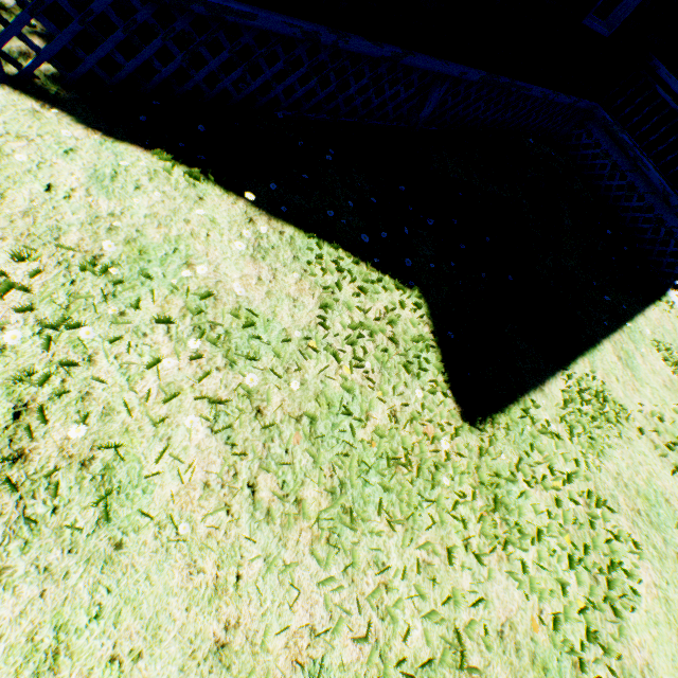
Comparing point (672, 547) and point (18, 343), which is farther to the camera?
point (672, 547)

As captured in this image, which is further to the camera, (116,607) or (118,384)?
(118,384)

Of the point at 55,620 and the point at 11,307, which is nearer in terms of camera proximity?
the point at 55,620

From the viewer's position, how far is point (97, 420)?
1.93 metres

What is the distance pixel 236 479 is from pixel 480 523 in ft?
6.47

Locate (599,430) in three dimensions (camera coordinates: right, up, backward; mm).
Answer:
(3270, -1152, -4262)

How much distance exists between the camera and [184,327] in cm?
236

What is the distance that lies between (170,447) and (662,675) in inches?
172

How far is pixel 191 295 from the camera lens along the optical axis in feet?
8.12

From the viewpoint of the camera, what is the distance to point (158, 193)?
2623 millimetres

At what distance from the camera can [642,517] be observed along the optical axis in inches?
145

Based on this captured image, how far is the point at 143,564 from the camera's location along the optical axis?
1768 millimetres

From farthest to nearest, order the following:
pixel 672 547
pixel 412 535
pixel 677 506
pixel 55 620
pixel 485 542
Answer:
1. pixel 677 506
2. pixel 672 547
3. pixel 485 542
4. pixel 412 535
5. pixel 55 620

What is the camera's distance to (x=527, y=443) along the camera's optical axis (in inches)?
137

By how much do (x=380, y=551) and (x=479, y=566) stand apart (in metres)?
0.87

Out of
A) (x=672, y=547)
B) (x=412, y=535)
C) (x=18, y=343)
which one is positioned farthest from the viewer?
(x=672, y=547)

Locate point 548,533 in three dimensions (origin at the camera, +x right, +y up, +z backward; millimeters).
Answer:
(1806, -1678, -2926)

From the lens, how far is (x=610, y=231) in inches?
279

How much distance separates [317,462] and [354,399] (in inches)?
22.8

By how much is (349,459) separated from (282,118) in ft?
13.2

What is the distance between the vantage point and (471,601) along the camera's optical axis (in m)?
2.43

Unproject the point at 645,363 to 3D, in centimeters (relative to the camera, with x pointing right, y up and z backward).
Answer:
(501, -41, -554)

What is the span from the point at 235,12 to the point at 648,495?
21.2 feet
